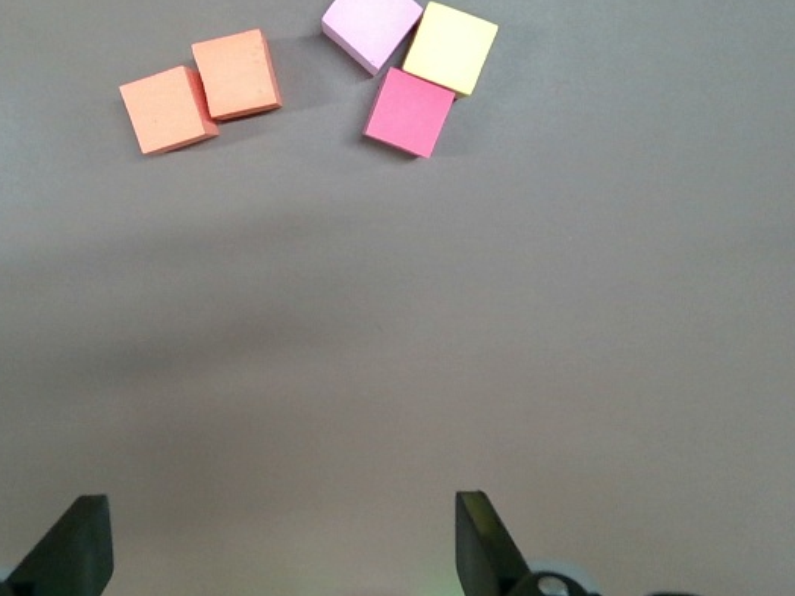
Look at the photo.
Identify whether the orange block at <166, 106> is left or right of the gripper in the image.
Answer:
Left, I think.
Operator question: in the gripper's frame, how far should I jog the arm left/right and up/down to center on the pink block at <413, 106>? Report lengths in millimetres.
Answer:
To center the pink block at <413, 106> on the tool axis, the gripper moves 91 millimetres right and 174 millimetres up.
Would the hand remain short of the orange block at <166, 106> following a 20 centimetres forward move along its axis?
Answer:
yes
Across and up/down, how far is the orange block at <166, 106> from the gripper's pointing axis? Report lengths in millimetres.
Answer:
To center the orange block at <166, 106> on the tool axis, the gripper moves 122 millimetres left and 175 millimetres up.
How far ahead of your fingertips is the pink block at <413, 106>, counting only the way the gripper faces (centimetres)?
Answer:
Close to 36.1 centimetres.
